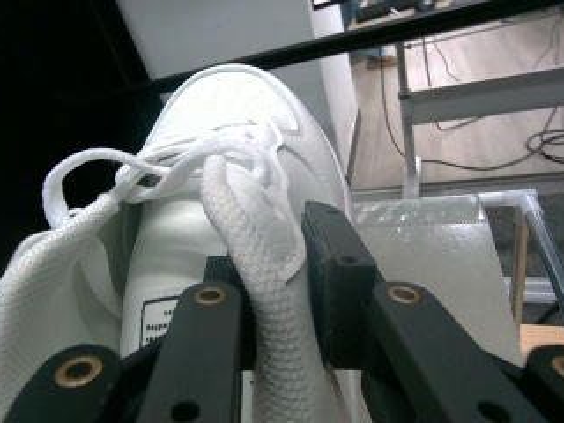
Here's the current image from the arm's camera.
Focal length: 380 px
Question: Checking: how far is the surface at (0, 178) from my camera right now?
A) 1.9 feet
B) 12.8 feet
C) 6.8 feet
D) 3.6 feet
Answer: D

Question: Which of these two is further from the camera: the surface at (224, 300), the surface at (226, 25)?
A) the surface at (226, 25)
B) the surface at (224, 300)
Answer: A

Question: Roughly how far is the surface at (0, 178) from the surface at (226, 25) in the actual scene?
A) 1.4 feet
B) 3.1 feet
Answer: B

Question: how far is the surface at (487, 97) from the surface at (471, 171) in real life
A) 2.3 feet
B) 1.1 feet
Answer: B

